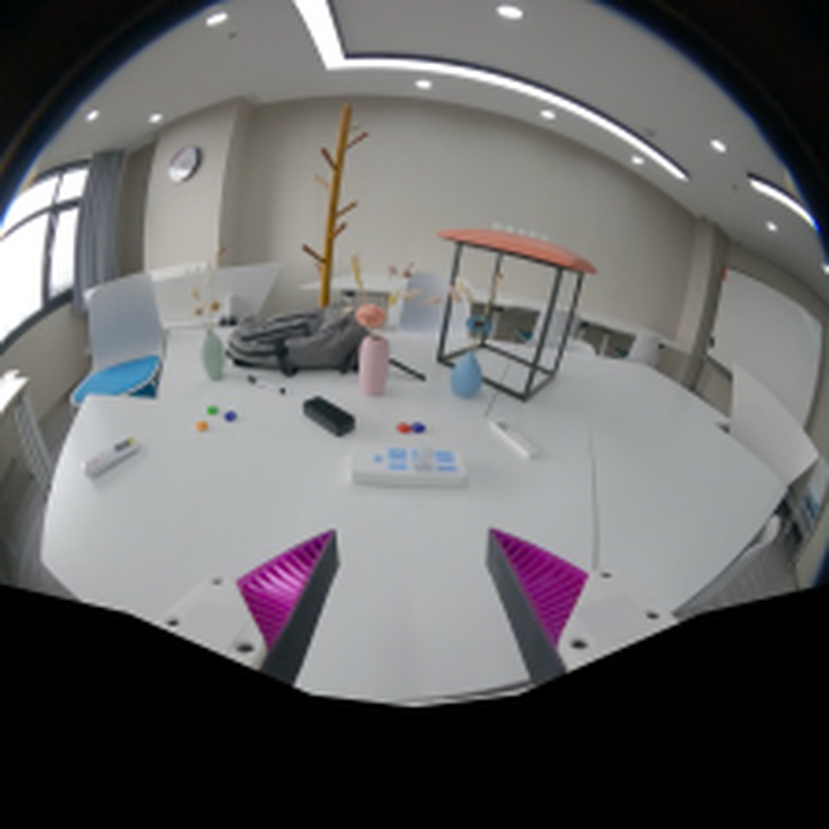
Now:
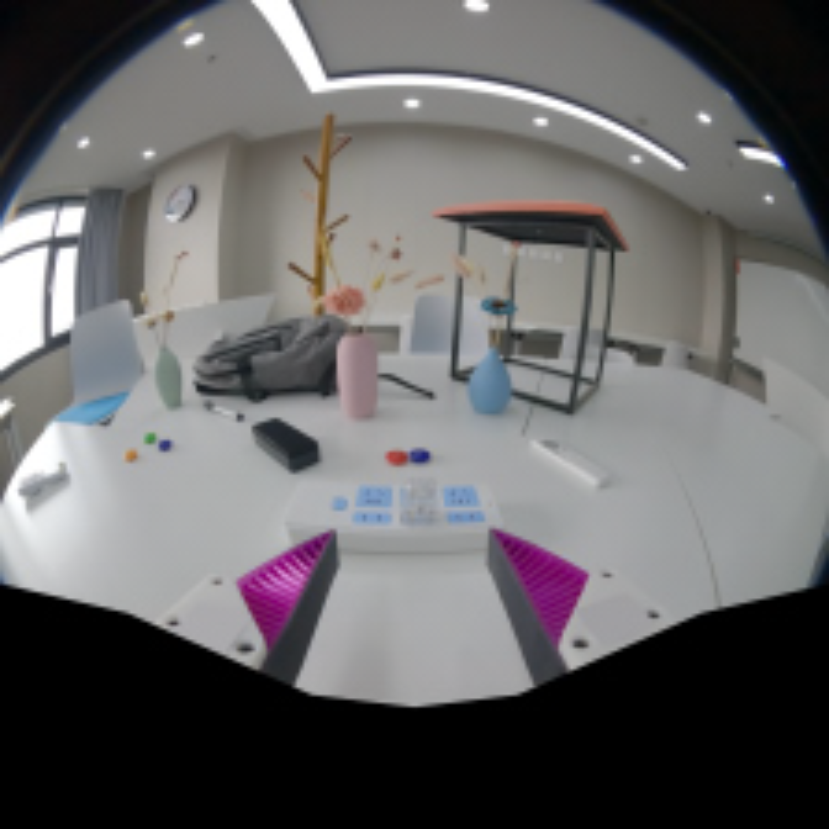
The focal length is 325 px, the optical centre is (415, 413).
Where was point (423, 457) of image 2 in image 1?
[421, 428]
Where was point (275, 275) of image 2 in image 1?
[276, 240]
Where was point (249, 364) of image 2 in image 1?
[285, 347]
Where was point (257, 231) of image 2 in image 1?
[259, 192]
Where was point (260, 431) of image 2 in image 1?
[309, 406]
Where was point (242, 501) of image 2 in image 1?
[310, 457]
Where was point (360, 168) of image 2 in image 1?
[365, 139]
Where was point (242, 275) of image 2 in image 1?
[241, 234]
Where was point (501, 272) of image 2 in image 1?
hidden
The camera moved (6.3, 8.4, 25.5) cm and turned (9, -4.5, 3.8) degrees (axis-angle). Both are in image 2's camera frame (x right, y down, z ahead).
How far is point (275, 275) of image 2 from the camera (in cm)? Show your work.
Same point in image 1: (276, 240)
Lens distortion: too large to triangulate
Depth by eye ≈ 256.9 cm
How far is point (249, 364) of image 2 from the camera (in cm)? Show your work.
Same point in image 1: (285, 347)
Lens distortion: too large to triangulate
Depth by eye ≈ 67.6 cm
